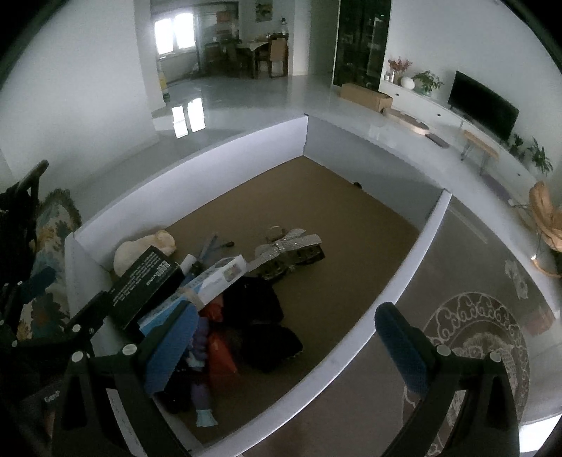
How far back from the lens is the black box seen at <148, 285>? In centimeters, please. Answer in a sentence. The camera is 20.0 cm from the black box seen at <148, 285>.
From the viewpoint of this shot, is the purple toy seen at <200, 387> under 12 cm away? No
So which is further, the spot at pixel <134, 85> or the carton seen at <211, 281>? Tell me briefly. Probably the spot at pixel <134, 85>.
